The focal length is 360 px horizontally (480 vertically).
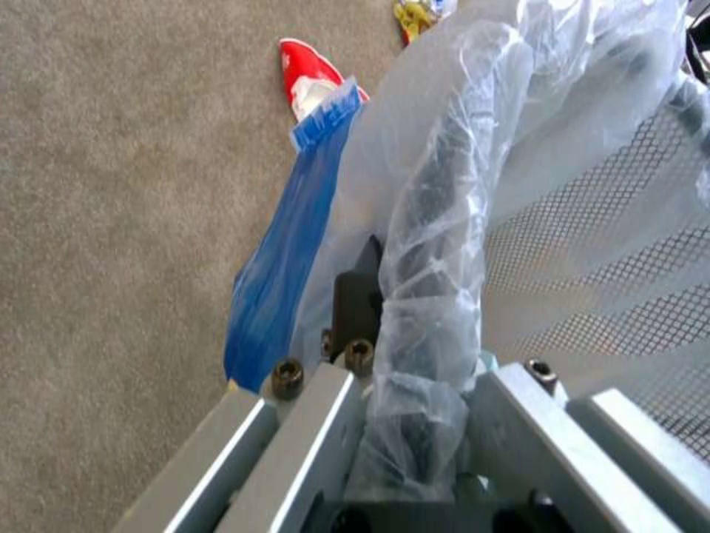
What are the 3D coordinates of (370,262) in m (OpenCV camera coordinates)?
(0.006, -0.001, 0.132)

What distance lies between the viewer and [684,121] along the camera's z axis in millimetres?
162

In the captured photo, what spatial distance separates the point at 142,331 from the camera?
0.367 meters

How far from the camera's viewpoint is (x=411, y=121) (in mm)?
110

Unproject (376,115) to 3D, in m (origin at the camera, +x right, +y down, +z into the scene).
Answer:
(0.008, -0.039, 0.125)

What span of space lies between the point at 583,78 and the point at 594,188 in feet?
0.221

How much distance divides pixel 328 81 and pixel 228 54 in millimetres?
141

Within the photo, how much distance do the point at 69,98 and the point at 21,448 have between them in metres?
0.260

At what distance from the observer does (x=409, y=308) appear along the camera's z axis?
0.309 feet

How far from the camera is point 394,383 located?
0.091m

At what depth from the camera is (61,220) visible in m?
0.352

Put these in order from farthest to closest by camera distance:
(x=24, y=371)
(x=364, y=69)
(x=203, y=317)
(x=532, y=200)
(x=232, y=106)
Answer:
(x=364, y=69)
(x=232, y=106)
(x=203, y=317)
(x=24, y=371)
(x=532, y=200)

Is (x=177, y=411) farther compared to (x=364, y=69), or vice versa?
(x=364, y=69)

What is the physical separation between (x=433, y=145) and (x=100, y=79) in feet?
1.469

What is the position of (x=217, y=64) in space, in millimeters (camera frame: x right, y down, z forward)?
(-181, -201, 482)

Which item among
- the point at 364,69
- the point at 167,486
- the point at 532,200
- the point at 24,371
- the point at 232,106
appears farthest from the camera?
the point at 364,69

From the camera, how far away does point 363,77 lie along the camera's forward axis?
0.626m

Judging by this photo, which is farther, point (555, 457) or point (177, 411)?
point (177, 411)

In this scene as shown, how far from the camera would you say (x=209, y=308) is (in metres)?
0.407

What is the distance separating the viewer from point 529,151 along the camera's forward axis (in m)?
0.168

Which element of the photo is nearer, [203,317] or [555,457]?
[555,457]

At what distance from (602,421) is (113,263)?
16.45 inches

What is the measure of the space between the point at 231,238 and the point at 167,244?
71 mm
